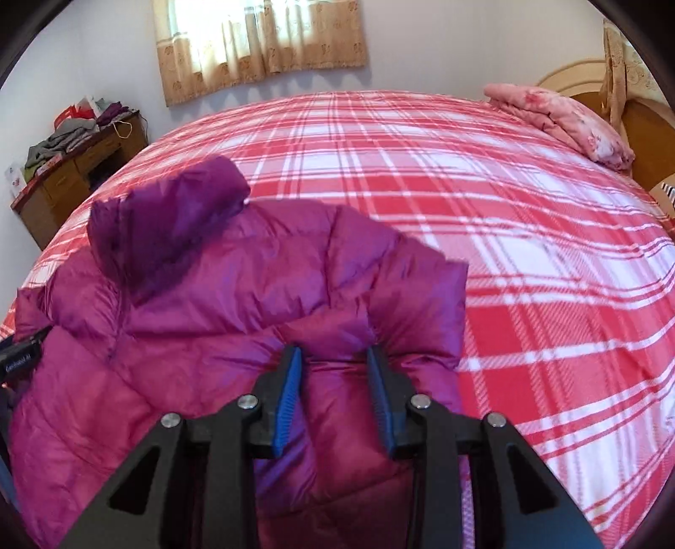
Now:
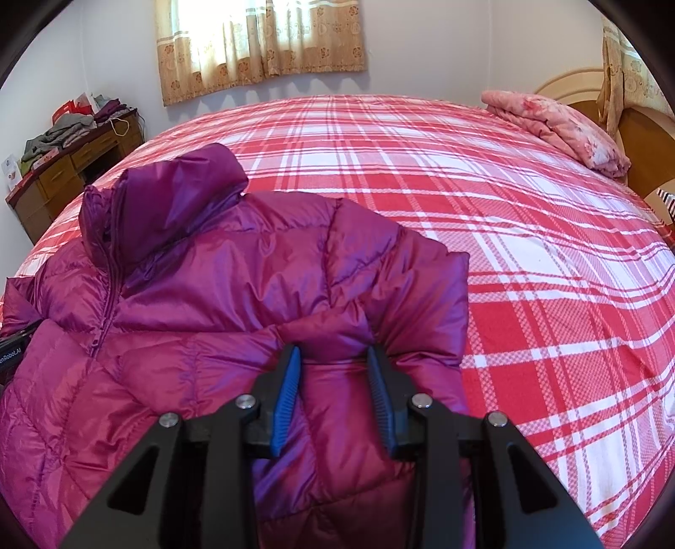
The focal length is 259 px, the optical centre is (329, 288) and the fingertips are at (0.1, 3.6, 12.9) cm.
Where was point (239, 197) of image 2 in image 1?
[242, 205]
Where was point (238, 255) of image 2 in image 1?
[241, 262]
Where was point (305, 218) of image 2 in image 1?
[306, 225]
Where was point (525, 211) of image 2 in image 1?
[526, 211]
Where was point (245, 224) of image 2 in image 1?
[248, 232]
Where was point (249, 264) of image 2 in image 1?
[252, 270]
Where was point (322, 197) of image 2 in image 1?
[323, 204]
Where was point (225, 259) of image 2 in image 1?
[228, 267]
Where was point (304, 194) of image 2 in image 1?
[305, 200]
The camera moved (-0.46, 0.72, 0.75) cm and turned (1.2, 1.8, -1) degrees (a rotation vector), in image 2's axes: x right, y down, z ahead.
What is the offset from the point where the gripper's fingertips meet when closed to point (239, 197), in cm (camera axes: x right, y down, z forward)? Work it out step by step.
In image 1: (242, 205)
Lens distortion: too large to triangulate
Depth by eye ≈ 16.8 cm
Right of the camera ≈ -6.4 cm
Down from the camera ≈ -6.4 cm
From the fingertips = (right, down, depth) - fingertips = (-6.4, -6.4, 16.8) - (0.1, 3.6, 12.9) = (-6.5, -10.0, 3.9) cm
Between the fingers? no
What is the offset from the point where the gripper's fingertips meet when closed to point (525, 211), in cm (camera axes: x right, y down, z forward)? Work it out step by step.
In image 1: (526, 211)
Lens distortion: too large to triangulate
Depth by eye ≈ 19.8 cm
Right of the camera ≈ 19.9 cm
Down from the camera ≈ -7.7 cm
From the fingertips = (right, down, depth) - fingertips = (19.9, -7.7, 19.8) - (0.1, 3.6, 12.9) = (19.8, -11.3, 6.9) cm
Between the fingers? no
